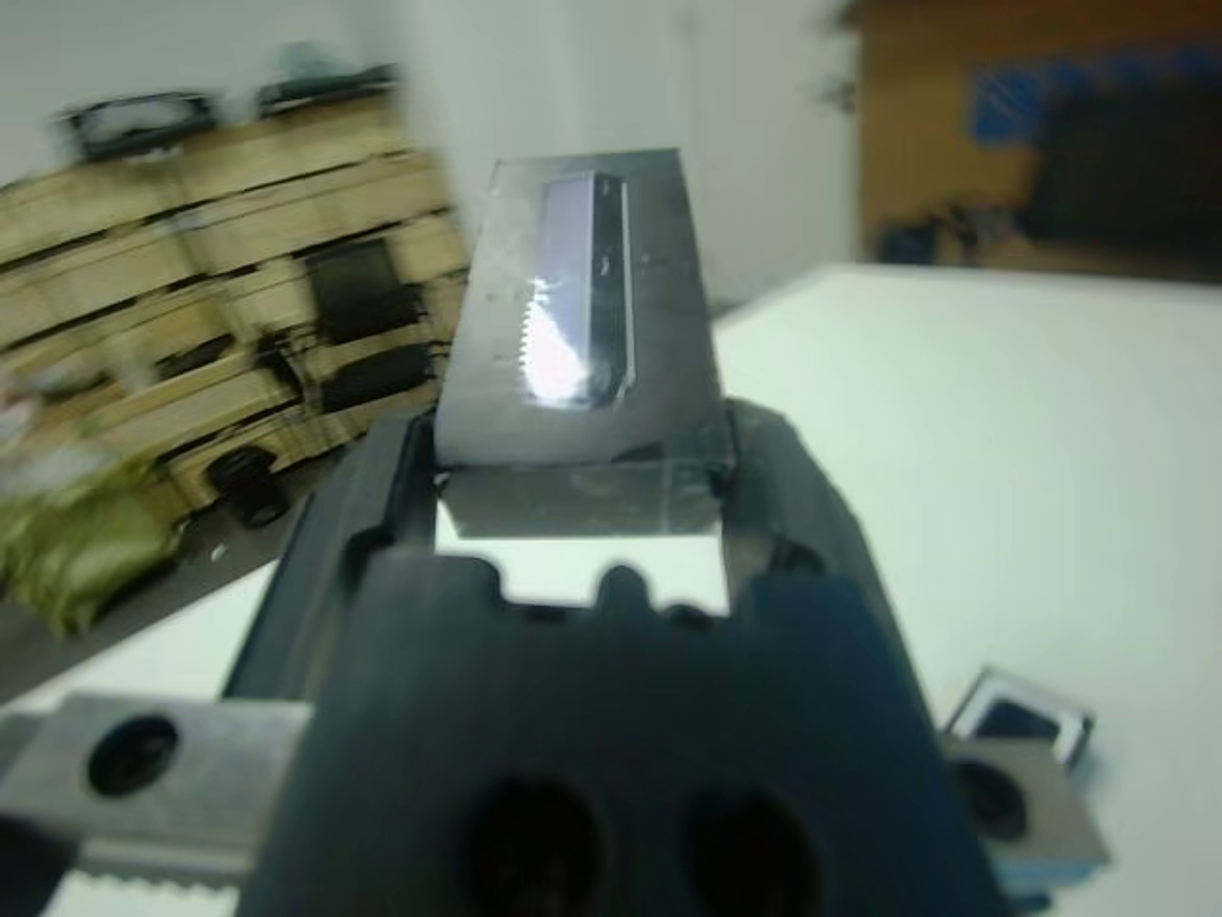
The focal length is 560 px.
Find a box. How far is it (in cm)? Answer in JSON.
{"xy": [583, 425], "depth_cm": 10.0}
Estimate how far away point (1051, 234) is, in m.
1.372
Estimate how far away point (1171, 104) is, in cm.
109.3
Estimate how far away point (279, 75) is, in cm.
265.3
